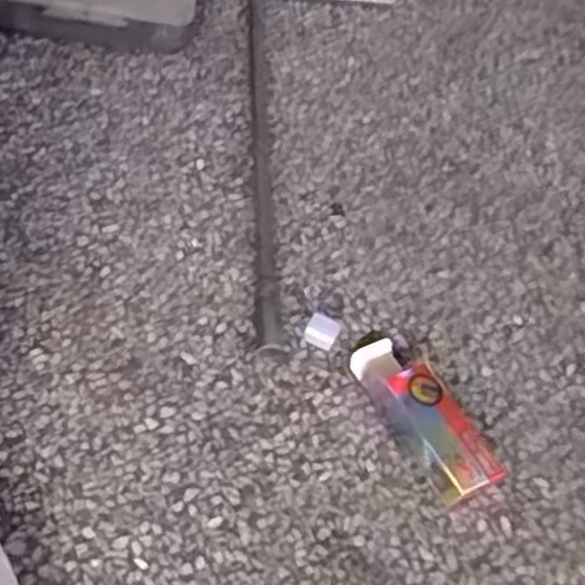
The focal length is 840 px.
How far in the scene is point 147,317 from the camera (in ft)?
1.413

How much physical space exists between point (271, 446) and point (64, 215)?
0.570 feet

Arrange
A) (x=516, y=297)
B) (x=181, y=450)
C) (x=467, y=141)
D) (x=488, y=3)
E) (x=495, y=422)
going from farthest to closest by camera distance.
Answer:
1. (x=488, y=3)
2. (x=467, y=141)
3. (x=516, y=297)
4. (x=495, y=422)
5. (x=181, y=450)

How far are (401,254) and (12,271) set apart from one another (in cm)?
21.7

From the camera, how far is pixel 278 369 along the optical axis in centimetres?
43.0

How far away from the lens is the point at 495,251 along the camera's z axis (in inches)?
19.97

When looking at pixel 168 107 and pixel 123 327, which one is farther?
pixel 168 107

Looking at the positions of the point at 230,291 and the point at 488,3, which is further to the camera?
the point at 488,3

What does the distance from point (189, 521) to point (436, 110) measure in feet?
1.055

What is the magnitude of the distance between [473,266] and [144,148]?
200 mm

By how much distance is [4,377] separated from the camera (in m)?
0.391

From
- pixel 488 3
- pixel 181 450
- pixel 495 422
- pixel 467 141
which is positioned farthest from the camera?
pixel 488 3

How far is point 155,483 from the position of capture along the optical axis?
0.379 m

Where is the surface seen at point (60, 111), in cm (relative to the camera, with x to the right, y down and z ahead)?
(-14.3, -11.2, 50.0)

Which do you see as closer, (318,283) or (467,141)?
(318,283)

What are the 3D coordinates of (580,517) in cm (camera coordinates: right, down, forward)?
(13.1, 10.6, 42.4)

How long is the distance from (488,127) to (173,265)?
238mm

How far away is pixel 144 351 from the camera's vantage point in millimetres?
417

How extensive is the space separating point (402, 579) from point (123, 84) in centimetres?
33.5

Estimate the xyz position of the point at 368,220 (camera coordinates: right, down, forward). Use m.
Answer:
(0.041, -0.042, 0.500)

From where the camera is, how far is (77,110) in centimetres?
50.4

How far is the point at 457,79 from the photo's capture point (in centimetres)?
59.1

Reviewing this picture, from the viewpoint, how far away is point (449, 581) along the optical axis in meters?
0.391
